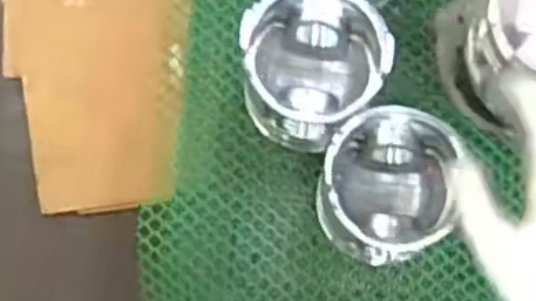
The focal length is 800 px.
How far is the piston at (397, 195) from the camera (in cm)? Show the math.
Opposite edges: (388, 104), (388, 264)
True size ≈ 10.5 cm
Size in pixels = 264 - 104 = 160 px
Distance = focal length · true size / size in pixels = 800 · 10.5 / 160 = 52.5 cm
